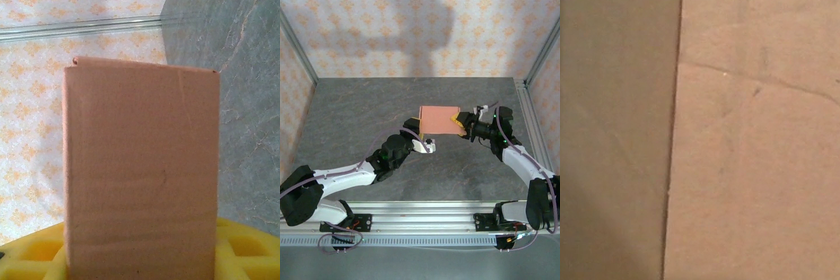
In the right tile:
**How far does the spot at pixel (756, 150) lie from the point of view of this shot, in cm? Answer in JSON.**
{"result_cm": 6.2}

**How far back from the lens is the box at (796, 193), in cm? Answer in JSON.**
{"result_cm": 6.0}

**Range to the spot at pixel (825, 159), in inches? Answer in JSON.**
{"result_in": 2.3}

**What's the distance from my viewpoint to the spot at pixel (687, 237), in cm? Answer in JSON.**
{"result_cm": 6.3}

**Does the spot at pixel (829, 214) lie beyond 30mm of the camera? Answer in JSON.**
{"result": true}

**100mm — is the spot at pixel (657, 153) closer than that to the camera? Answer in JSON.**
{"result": true}

